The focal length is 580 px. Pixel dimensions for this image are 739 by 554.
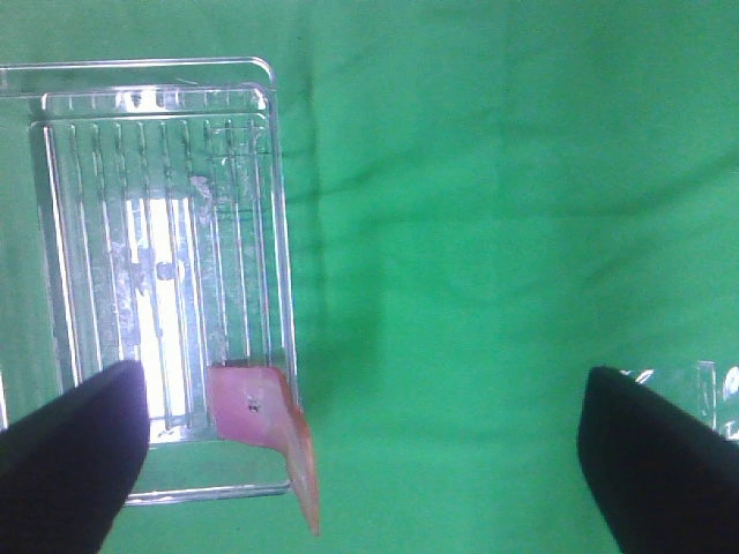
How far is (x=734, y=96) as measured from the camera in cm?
31.5

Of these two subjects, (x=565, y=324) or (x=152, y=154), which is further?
(x=565, y=324)

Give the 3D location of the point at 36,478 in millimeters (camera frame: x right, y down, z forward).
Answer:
(-46, 31, 80)

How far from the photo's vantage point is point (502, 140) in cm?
30.7

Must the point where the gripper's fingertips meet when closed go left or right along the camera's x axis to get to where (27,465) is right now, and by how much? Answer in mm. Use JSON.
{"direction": "left", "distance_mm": 46}

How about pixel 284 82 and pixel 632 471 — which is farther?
pixel 284 82

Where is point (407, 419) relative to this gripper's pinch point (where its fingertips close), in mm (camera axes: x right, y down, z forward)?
(20, 59, 200)

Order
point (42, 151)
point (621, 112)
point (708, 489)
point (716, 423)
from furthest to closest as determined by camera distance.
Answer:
point (716, 423)
point (621, 112)
point (42, 151)
point (708, 489)

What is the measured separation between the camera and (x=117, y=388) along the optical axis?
0.341ft

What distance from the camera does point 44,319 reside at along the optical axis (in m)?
0.29

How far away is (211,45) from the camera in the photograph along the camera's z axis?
11.41 inches

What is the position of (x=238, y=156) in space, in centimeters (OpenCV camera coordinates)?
(-6.7, -5.2, 29.7)

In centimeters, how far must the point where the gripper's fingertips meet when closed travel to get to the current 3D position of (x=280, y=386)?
18.4

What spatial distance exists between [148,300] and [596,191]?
9.66 inches

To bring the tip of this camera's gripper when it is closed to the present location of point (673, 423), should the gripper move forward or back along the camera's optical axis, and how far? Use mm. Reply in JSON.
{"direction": "back", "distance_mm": 24}

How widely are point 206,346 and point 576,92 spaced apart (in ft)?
0.78

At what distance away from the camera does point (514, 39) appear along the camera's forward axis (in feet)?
0.99

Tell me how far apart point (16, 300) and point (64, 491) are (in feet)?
0.79

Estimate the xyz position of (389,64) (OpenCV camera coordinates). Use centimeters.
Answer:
(1.0, -9.9, 29.8)

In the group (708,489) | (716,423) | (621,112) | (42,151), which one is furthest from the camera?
(716,423)

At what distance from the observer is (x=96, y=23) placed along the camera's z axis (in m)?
0.28

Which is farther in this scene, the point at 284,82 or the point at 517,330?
the point at 517,330

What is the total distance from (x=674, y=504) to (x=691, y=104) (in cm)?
28.2

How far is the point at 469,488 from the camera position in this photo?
0.33 metres

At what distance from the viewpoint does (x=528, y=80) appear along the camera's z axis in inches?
12.00

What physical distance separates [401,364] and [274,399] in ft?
0.23

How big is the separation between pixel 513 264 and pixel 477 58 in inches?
4.36
